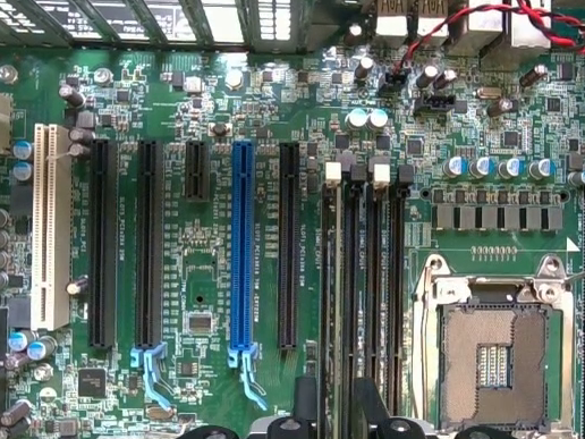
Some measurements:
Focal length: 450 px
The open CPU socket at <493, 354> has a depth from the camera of 0.20 m.
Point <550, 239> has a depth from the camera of 0.21 m.
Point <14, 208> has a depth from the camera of 0.20 m.
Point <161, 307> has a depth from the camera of 0.20 m.
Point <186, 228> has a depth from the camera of 0.20 m.
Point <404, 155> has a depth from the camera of 0.21 m.
